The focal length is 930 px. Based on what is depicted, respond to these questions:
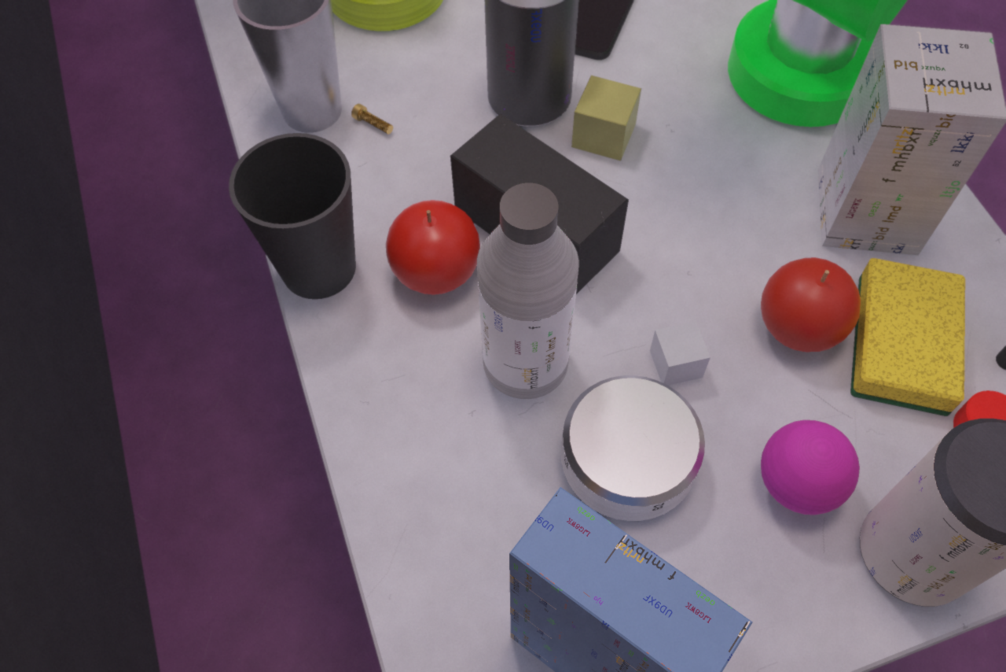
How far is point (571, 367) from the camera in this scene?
61.8 cm

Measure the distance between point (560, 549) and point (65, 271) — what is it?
42.61 inches

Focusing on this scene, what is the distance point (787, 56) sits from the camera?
69.8cm

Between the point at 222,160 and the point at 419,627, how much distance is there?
1.160 m

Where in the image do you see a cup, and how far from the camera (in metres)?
[295, 195], 0.632 metres

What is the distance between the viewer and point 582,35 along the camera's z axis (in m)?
0.761

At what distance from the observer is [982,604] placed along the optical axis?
539 mm

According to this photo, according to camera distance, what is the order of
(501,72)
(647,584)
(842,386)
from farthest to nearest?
(501,72) > (842,386) > (647,584)

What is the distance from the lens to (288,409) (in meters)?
1.298

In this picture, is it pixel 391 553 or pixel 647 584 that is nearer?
pixel 647 584

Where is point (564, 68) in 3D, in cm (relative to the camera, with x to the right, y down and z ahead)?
(4.5, -19.5, 68.1)

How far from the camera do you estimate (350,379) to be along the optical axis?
616 millimetres

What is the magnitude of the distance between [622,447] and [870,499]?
159 mm

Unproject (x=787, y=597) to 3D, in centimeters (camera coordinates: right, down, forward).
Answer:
(16.5, 15.2, 54.2)

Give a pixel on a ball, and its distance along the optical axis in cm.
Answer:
(809,467), 52.6 cm

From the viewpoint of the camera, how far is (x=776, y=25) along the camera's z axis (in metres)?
0.696

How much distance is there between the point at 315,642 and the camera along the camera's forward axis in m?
1.141

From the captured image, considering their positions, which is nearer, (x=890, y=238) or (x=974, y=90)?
(x=974, y=90)

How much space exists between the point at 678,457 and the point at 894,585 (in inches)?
5.47
